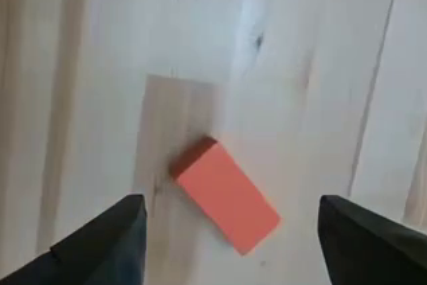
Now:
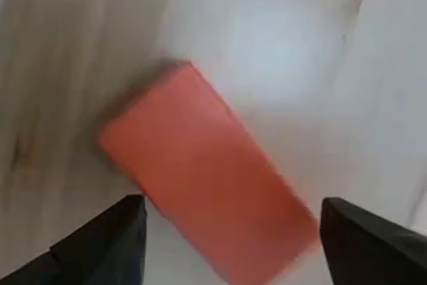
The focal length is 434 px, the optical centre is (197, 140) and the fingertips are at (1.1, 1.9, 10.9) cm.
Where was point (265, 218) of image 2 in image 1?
[254, 213]
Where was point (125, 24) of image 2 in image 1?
[198, 117]
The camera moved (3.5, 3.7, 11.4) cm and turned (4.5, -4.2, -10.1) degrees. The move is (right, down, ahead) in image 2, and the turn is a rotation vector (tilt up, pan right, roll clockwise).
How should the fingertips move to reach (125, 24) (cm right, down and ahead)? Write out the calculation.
Match in image 1: (198, 117)
Lens distortion: small
With the camera's turn undone = (198, 117) rotated by (-4.5, 4.2, 10.1) degrees = (231, 154)
Shift in y = 154 - 24 = 130 px
Pixels from centre = 154 - 140 = 14 px
Depth = (focal length * move down - pixels from centre * move ahead) / shift = (434 * 3.7 - 14 * 11.4) / 130 = (1605.8 - 159.6) / 130 = 1446.2 / 130 = 11.1 cm
Right of the camera = (x - centre x) * depth / focal length = (125 - 197) * 11.1 / 434 = -1.8 cm
Down from the camera = (y - centre y) * depth / focal length = (24 - 140) * 11.1 / 434 = -3.0 cm
From the fingertips = (right, down, depth) - fingertips = (-1.8, -3.0, 11.1) - (1.1, 1.9, 10.9) = (-2.9, -4.9, 0.2) cm
Between the fingers? no
